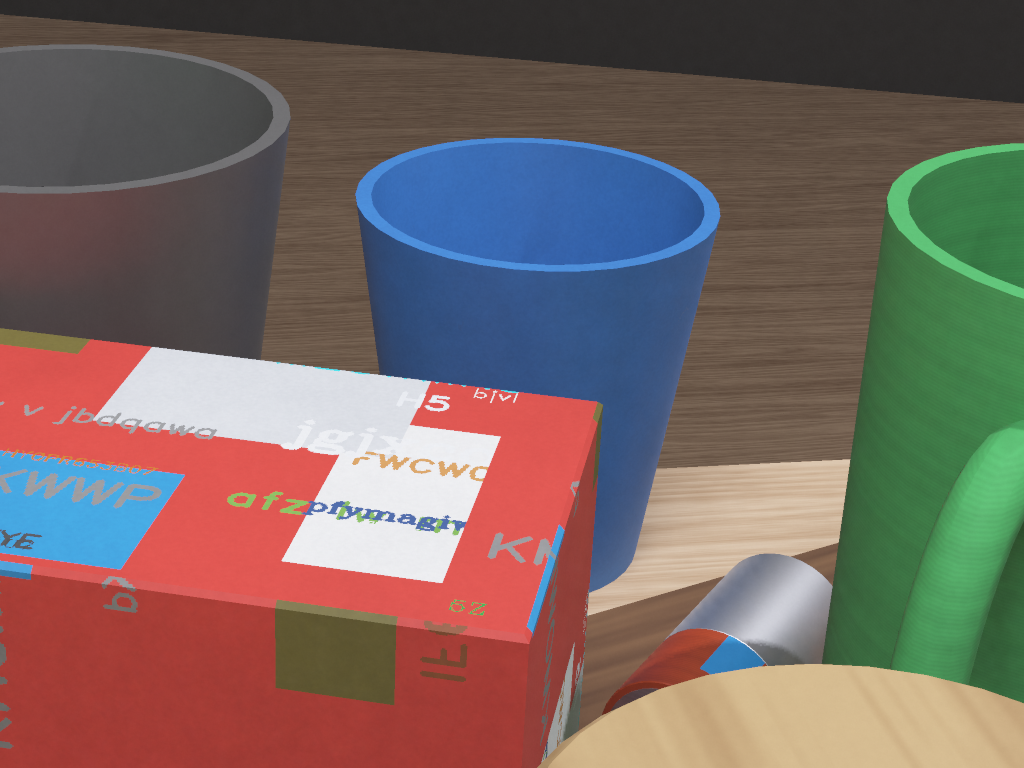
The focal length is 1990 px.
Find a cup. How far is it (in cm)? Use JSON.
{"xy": [539, 308], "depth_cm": 35.9}
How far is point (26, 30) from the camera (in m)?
3.303
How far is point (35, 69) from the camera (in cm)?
38.0
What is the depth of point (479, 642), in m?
0.246
